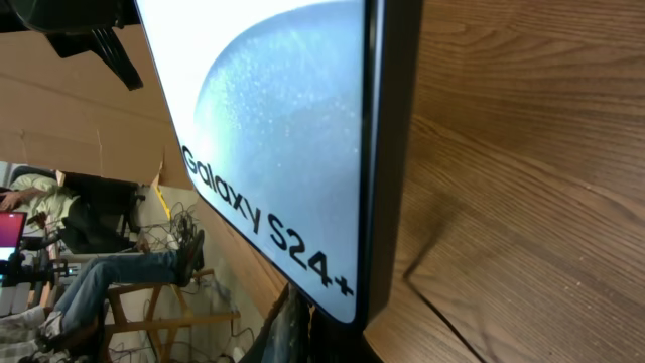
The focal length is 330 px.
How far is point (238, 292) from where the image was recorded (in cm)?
209.9

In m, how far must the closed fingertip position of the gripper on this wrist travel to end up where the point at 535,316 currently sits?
0.315

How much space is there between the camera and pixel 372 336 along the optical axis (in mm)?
430

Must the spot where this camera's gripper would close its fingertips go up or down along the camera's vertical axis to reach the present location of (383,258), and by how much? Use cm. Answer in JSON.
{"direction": "up", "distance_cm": 2.3}

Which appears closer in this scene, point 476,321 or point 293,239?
point 293,239

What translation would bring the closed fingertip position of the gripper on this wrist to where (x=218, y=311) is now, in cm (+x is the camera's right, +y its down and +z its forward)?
(-69.5, 86.2, 213.3)

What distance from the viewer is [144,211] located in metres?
3.475

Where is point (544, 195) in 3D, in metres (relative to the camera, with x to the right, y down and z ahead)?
(0.223, 0.015, 0.322)

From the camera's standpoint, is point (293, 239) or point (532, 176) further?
point (532, 176)

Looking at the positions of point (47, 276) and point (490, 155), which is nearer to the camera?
point (490, 155)

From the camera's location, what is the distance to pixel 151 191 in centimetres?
344.1

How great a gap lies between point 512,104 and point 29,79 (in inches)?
28.64

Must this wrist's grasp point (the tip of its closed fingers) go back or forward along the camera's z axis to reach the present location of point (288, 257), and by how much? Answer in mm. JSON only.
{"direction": "back", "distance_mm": 28}

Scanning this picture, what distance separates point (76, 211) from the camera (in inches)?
121.38

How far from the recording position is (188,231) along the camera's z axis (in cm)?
270.8

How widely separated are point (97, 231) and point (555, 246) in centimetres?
364.0

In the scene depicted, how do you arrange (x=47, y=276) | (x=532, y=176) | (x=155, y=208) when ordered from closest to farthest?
(x=532, y=176)
(x=47, y=276)
(x=155, y=208)

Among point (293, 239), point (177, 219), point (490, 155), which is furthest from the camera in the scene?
point (177, 219)

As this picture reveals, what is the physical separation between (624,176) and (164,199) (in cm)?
338.6

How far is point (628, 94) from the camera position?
0.951ft

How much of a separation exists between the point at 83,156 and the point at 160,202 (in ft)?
9.239

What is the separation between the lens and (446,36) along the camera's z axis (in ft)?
1.383

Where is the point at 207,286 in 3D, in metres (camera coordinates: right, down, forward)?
(-0.820, 0.778, 2.372)

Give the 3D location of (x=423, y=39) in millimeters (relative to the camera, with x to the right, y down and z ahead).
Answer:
(142, -192, 445)

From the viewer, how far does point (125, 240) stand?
3258mm

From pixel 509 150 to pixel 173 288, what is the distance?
2.429 metres

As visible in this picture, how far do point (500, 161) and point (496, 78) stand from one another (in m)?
0.098
